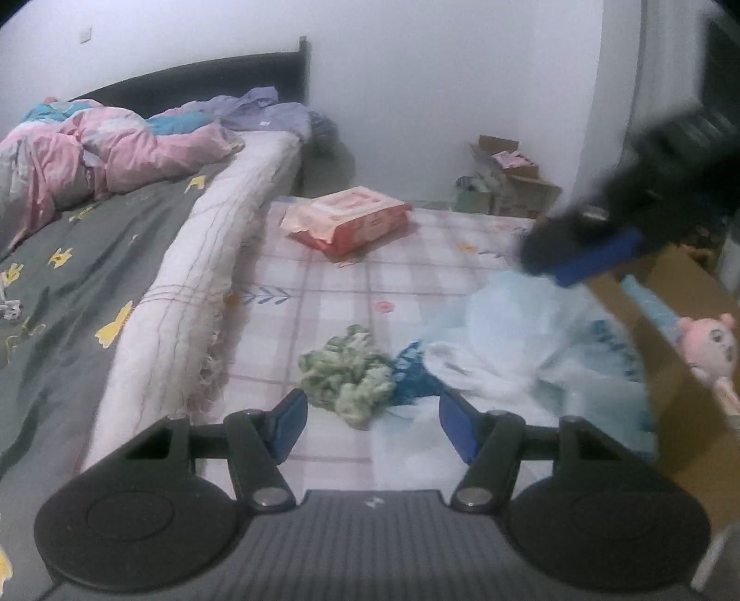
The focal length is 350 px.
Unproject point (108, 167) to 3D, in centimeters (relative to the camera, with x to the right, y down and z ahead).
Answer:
(-66.1, -37.5, 60.2)

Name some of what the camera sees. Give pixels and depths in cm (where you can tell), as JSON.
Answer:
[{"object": "small crumpled green cloth", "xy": [347, 375], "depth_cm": 26.7}, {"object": "pink plush doll", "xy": [708, 347]}, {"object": "bed", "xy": [93, 259], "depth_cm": 37.2}, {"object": "pale checked mat", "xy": [333, 287], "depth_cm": 42.5}, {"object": "dark blue scrap", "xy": [412, 375], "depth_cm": 27.7}, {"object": "open cardboard box", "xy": [666, 370], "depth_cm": 19.6}]

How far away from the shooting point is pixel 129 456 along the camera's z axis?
6.6 cm

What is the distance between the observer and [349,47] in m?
1.379

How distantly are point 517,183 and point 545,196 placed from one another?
0.180m

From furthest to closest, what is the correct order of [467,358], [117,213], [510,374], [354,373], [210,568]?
1. [117,213]
2. [354,373]
3. [467,358]
4. [510,374]
5. [210,568]

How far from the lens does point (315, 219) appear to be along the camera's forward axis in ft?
1.561

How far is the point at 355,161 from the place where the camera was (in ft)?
5.865

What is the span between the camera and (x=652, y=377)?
209 millimetres

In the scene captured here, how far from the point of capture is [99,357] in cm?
20.9

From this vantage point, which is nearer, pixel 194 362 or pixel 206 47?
pixel 194 362

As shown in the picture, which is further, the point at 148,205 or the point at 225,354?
the point at 148,205

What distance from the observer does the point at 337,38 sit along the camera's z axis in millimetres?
1341

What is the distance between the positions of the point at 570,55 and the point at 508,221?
4.567ft

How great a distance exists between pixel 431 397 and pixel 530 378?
76 millimetres

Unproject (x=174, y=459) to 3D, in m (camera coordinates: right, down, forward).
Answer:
(-0.048, 0.033, 0.067)

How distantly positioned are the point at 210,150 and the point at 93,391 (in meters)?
0.736

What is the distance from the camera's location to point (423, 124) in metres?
1.680
